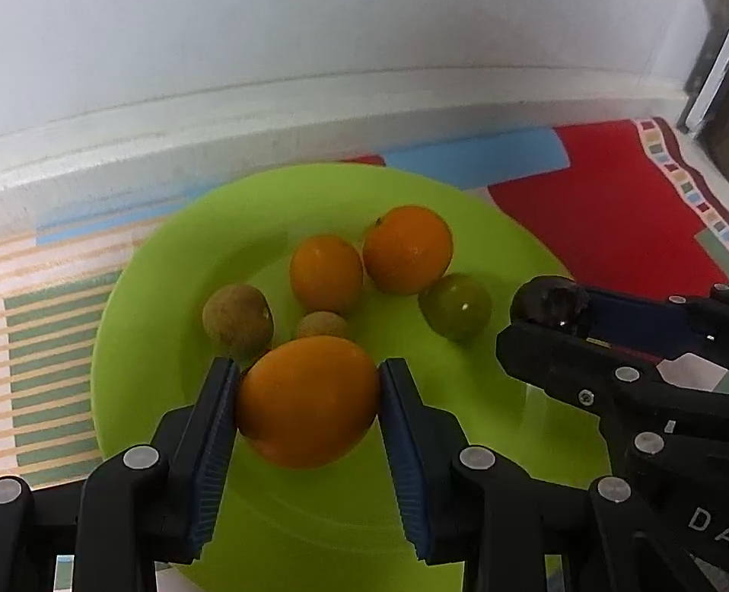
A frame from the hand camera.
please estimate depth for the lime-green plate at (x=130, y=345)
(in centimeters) 16.2 cm
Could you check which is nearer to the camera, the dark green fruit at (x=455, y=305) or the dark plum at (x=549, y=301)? the dark plum
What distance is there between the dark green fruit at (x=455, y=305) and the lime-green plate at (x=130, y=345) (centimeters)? 13.3 cm
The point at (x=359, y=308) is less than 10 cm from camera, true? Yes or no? no
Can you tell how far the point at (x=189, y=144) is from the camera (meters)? 0.204 m
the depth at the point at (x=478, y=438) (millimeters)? 182 mm
